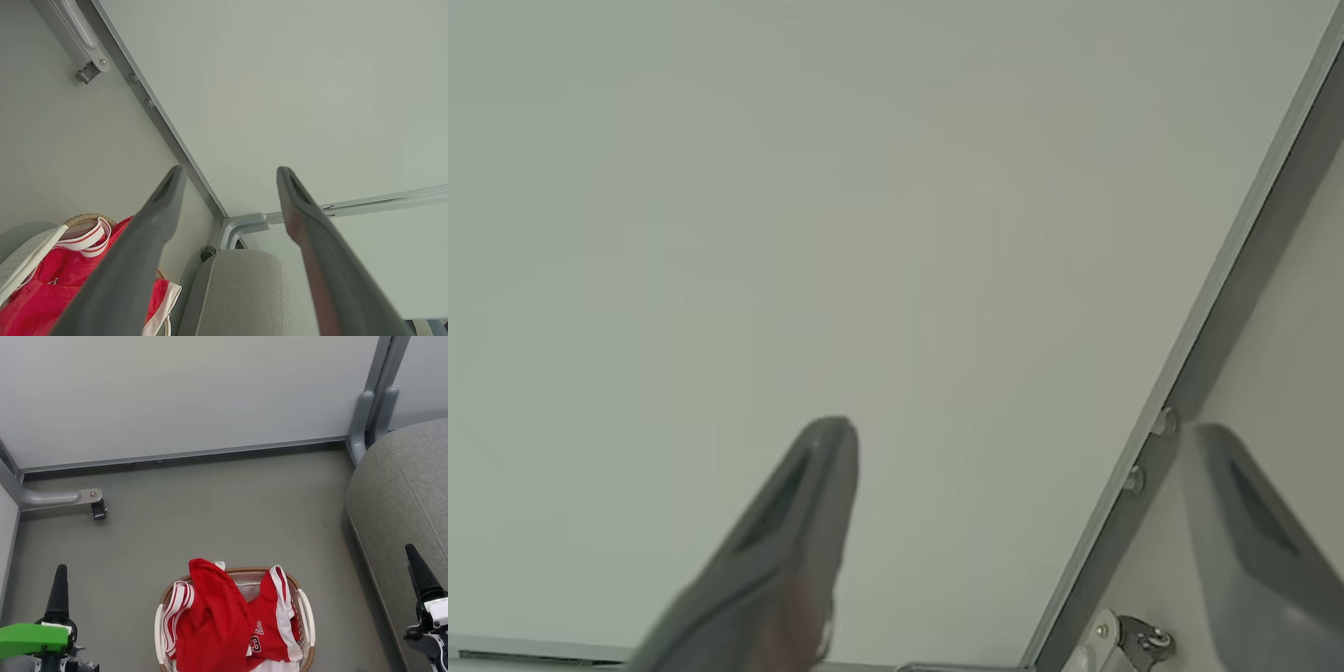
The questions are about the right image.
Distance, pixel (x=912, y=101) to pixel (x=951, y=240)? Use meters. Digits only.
0.124
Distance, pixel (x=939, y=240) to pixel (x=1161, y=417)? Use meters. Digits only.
0.348
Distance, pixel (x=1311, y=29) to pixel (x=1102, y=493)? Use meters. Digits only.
0.501
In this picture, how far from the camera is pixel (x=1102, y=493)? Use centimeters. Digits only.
88.3
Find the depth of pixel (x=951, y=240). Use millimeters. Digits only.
723
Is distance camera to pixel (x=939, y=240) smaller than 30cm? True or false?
false
